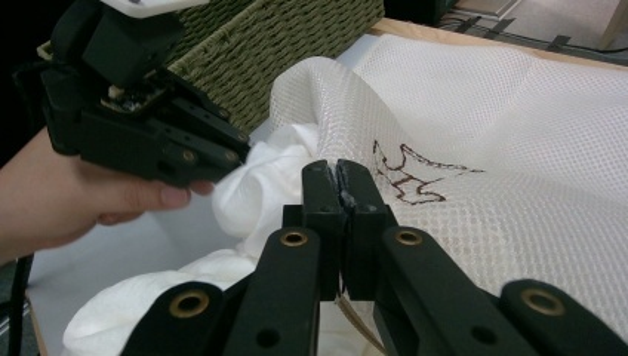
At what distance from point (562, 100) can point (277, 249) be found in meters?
0.325

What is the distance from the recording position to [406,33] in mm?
437

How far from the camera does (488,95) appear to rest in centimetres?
31.0

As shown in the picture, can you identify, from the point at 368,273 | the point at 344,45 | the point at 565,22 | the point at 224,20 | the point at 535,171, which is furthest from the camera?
the point at 565,22

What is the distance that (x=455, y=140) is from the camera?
0.292 metres

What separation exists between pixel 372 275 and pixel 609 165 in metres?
0.262

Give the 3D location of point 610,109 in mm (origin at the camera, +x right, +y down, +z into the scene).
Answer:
(246, -56, 264)

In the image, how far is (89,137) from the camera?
14.7 cm

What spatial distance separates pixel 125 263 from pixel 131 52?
25.1cm

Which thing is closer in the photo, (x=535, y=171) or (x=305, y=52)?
(x=535, y=171)

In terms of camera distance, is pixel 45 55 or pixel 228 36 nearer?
pixel 228 36

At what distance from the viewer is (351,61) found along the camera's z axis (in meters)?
0.420

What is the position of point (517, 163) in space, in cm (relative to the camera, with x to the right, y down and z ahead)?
(16.7, -1.1, 26.2)

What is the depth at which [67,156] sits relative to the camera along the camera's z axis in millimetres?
167

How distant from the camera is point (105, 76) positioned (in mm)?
141

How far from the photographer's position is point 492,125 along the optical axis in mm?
292
